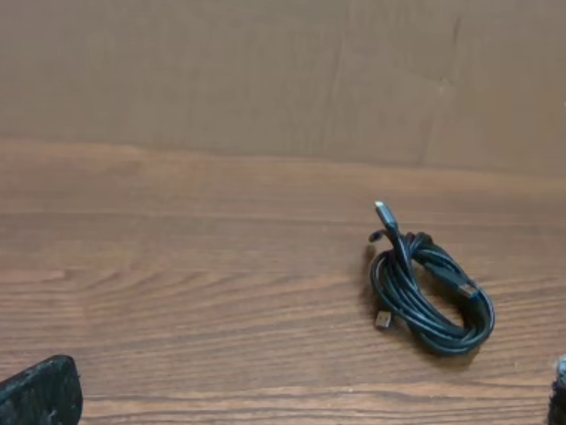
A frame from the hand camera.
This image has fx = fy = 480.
Q1. the depth at the point at [112, 164]?
A1. roughly 21.6 inches

Q2. Given the point at [8, 364] and the point at [346, 94], return the one closer to the camera.
A2. the point at [8, 364]

Q3. How far back from the lens is the point at [309, 363]?
A3. roughly 12.9 inches

Q4. Need depth of the point at [244, 344] from the camera.
A4. roughly 13.2 inches

Q5. The point at [364, 100] and the point at [112, 164]: distance?
A5. roughly 12.3 inches

Q6. The point at [364, 100] is it farther from camera than the point at [406, 293]?
A6. yes

Q7. Estimate, in the real 3D scene, the distance from the point at [244, 344] to the point at [8, 364].
A7. roughly 5.6 inches

